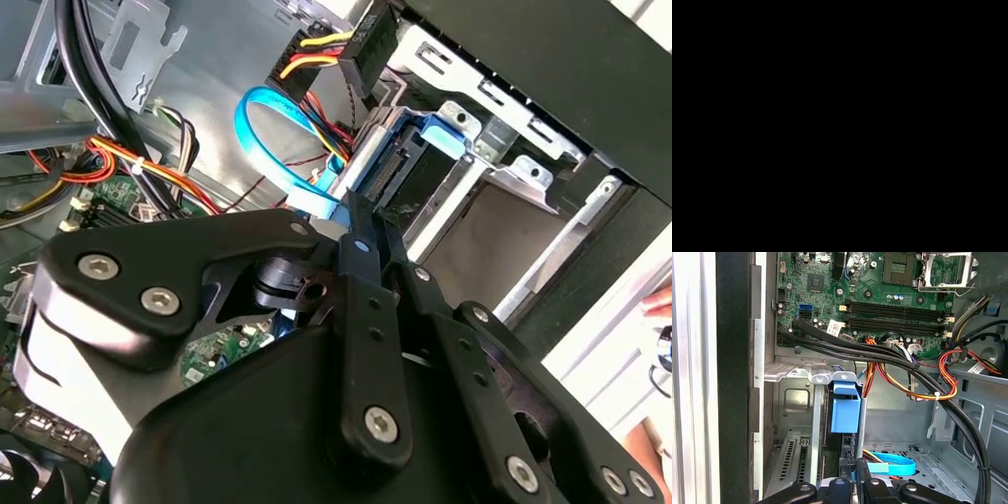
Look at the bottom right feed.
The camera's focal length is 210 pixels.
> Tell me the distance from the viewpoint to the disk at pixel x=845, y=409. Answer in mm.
Around 159 mm.
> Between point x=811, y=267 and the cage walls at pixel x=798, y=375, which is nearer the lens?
The cage walls at pixel x=798, y=375.
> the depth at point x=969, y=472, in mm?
Around 251 mm.
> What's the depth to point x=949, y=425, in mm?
Around 281 mm.
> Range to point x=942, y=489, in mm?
Around 243 mm.
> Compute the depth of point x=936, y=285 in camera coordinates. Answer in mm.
Around 286 mm.
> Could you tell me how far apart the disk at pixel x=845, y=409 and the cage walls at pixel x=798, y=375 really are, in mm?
Around 44 mm.
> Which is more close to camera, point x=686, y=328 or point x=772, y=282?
Point x=686, y=328.
